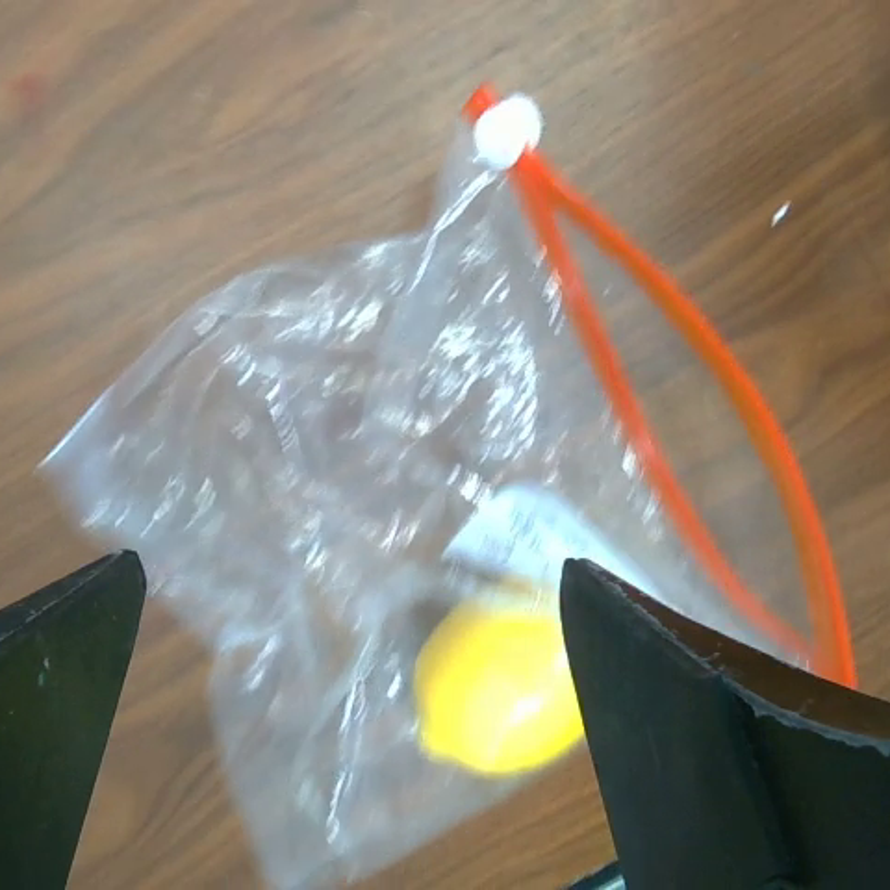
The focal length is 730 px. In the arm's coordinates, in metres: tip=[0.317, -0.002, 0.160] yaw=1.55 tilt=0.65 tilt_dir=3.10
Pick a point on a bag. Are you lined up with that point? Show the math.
Bag: at (358, 458)
Going straight down, the gripper lands at: (356, 442)
Error right in the image: about 0.001 m
Error up in the image: about -0.007 m
Image right, in the arm's axes = (cos(yaw), sin(yaw)) = (cos(1.55), sin(1.55)) = (0.021, 1.000)
Image up, in the arm's axes = (-sin(yaw), cos(yaw)) = (-1.000, 0.021)
Move = error right * image right + error up * image up = 0.001 * (0.021, 1.000) + (-0.007) * (-1.000, 0.021) = (0.007, 0.001) m
New position = tip + move = (0.317, -0.002) + (0.007, 0.001) = (0.324, -0.001) m
Distance to move = sqrt(0.007^2 + 0.001^2) = 0.007 m
Lined up (within 0.02 m)? 0.007 < 0.02, so yes
